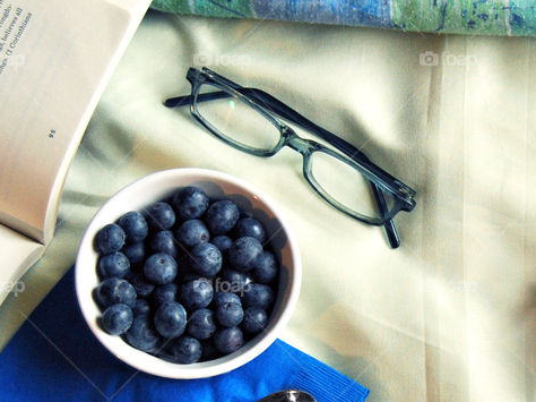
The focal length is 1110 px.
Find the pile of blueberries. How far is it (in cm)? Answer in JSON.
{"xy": [184, 276], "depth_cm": 61.0}
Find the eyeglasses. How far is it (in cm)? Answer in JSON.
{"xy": [319, 159], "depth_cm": 66.6}
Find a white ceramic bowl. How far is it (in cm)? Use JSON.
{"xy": [214, 191], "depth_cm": 61.3}
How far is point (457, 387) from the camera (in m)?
0.635
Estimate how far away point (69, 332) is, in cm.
62.3
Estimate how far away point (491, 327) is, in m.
0.643
